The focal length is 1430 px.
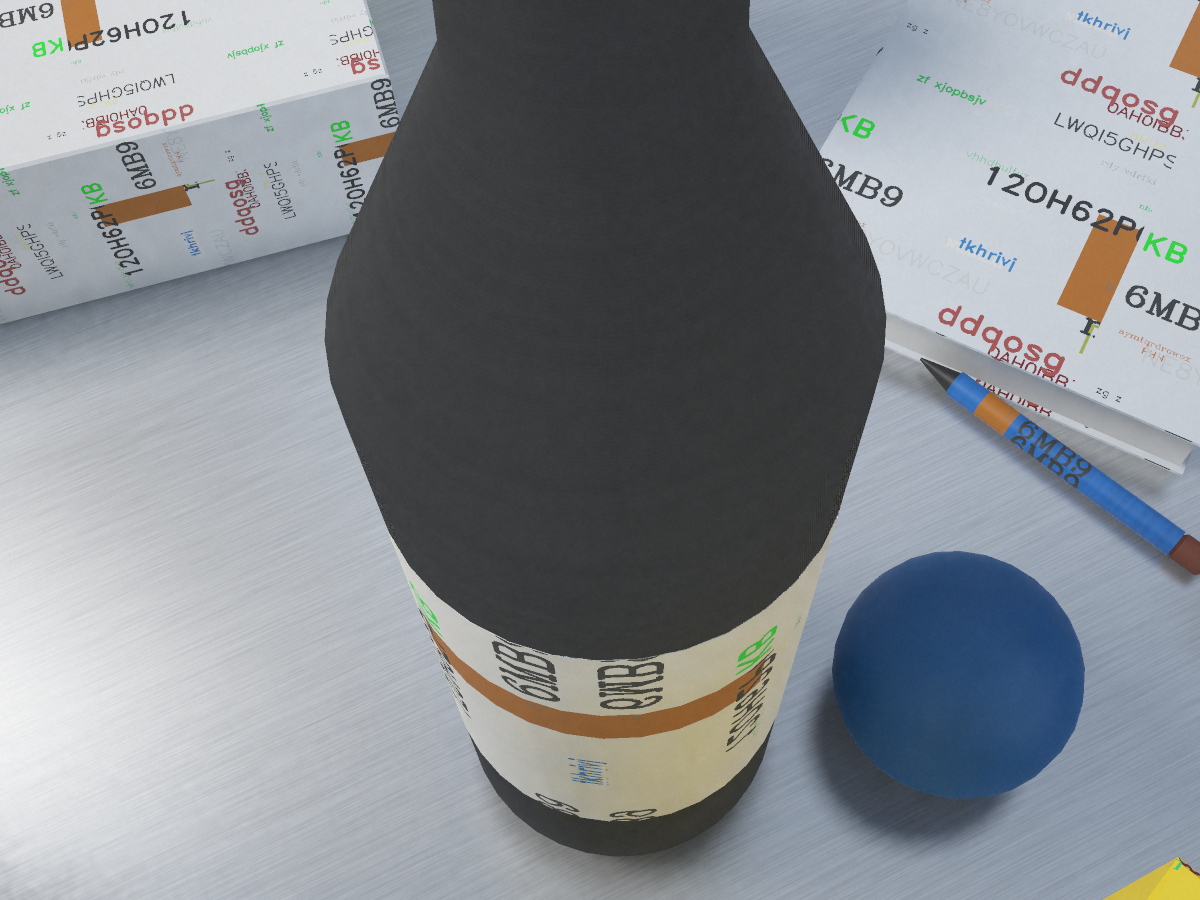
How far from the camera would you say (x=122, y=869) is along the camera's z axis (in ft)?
1.132

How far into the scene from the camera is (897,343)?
0.403 meters

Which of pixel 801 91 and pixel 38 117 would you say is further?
pixel 801 91

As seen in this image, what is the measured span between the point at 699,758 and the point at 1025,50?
260 mm

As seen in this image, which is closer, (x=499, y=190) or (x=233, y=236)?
(x=499, y=190)

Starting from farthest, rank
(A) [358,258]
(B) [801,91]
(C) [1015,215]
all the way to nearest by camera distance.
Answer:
(B) [801,91] > (C) [1015,215] > (A) [358,258]

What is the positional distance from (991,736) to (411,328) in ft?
0.626

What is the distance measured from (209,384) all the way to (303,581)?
6.8 cm

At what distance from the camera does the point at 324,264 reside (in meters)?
0.422

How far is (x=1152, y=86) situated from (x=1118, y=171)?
3.4 cm

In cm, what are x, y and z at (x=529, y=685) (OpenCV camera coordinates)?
(-1.1, 3.8, 22.8)

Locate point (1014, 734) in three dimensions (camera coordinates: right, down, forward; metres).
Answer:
(0.089, 0.061, 0.306)

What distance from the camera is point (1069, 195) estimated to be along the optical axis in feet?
1.328

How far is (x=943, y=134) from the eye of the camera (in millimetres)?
415

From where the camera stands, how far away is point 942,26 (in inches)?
17.07

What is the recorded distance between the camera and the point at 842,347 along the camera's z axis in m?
0.176

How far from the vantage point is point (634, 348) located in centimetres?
15.6

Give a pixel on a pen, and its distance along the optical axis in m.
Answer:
(1069,466), 0.379 m
